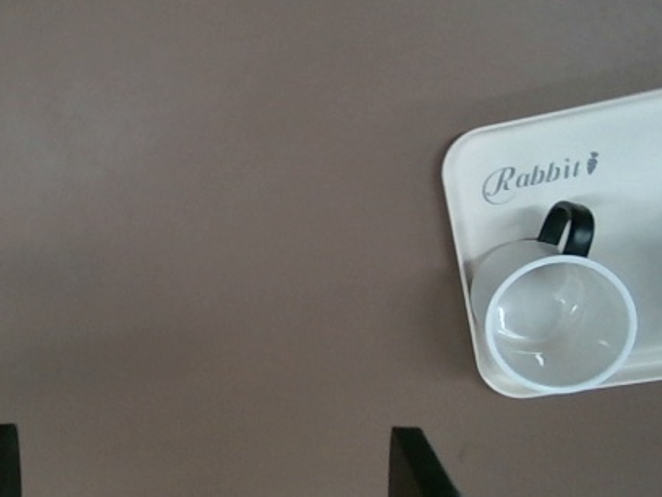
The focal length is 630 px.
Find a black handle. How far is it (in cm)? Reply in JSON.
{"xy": [565, 215], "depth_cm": 45.2}
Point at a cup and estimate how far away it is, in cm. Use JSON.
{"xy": [557, 317], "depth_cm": 49.9}
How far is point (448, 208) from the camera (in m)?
0.500
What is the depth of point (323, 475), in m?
0.556
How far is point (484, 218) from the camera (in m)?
0.496
